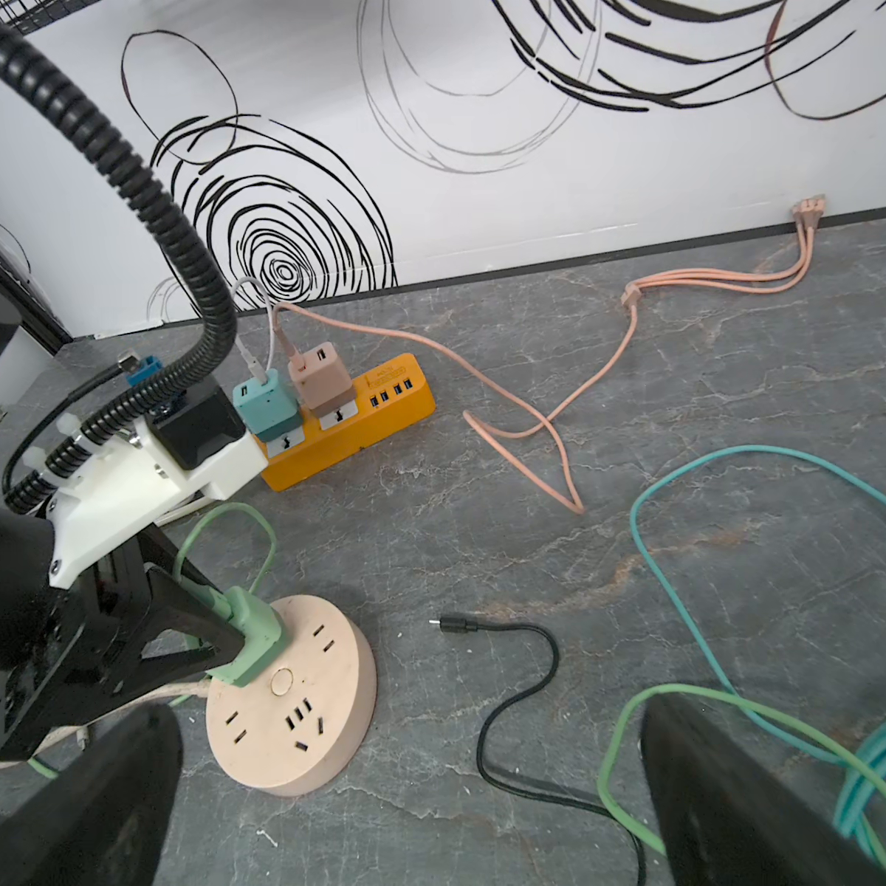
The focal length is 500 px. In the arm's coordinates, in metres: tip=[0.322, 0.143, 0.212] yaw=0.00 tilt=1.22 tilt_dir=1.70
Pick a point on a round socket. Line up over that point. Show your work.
Round socket: pixel (320, 713)
Spot straight below the gripper: (541, 837)
Error right in the picture: about -0.108 m
Error up in the picture: about 0.053 m
Picture right, in the arm's axes = (cos(yaw), sin(yaw)) = (cos(0.00), sin(0.00)) = (1.000, 0.000)
Picture up, in the arm's axes = (-sin(yaw), cos(yaw)) = (0.000, 1.000)
Move = error right * picture right + error up * picture up = -0.108 * (1.000, 0.000) + 0.053 * (0.000, 1.000) = (-0.108, 0.053) m
Target = tip + move = (0.322, 0.143) + (-0.108, 0.053) = (0.214, 0.196) m
Length of the move = sqrt((-0.108)^2 + 0.053^2) = 0.120 m
Lined up before moving (within 0.02 m)? 0.120 >= 0.02, so no
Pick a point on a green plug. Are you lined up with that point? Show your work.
Green plug: pixel (253, 636)
Spot straight below the gripper: (541, 837)
Error right in the picture: about -0.135 m
Error up in the picture: about 0.083 m
Picture right, in the arm's axes = (cos(yaw), sin(yaw)) = (cos(0.00), sin(0.00)) = (1.000, 0.000)
Picture up, in the arm's axes = (-sin(yaw), cos(yaw)) = (0.000, 1.000)
Move = error right * picture right + error up * picture up = -0.135 * (1.000, 0.000) + 0.083 * (0.000, 1.000) = (-0.135, 0.083) m
Target = tip + move = (0.322, 0.143) + (-0.135, 0.083) = (0.187, 0.226) m
Length of the move = sqrt((-0.135)^2 + 0.083^2) = 0.158 m
Lined up (within 0.02 m)? 0.158 >= 0.02, so no
